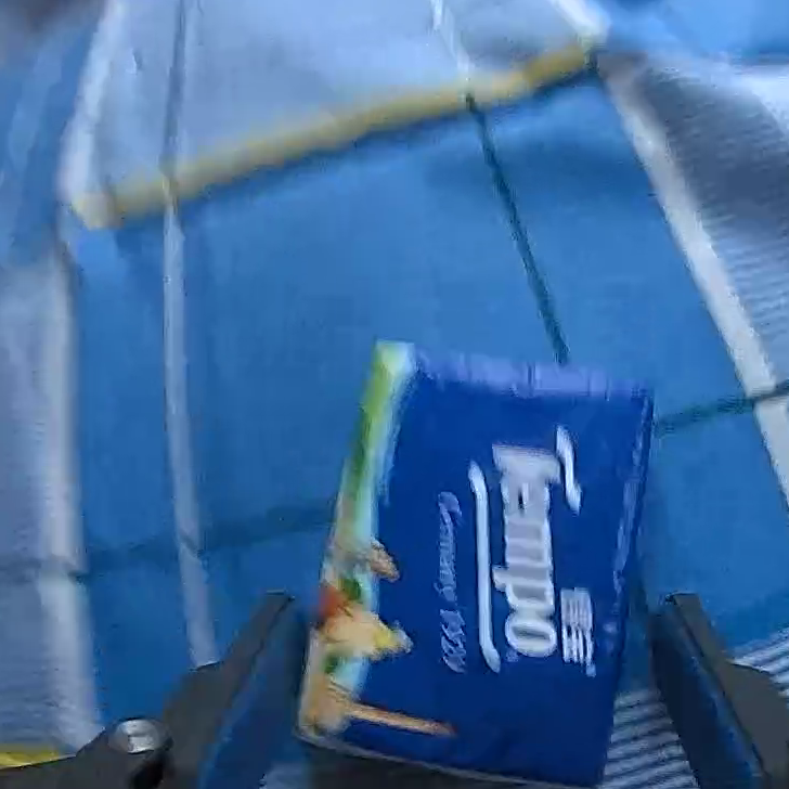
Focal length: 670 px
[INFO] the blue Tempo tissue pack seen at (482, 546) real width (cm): 5
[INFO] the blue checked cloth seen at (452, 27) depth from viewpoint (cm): 19
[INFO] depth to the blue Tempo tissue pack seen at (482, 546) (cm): 10
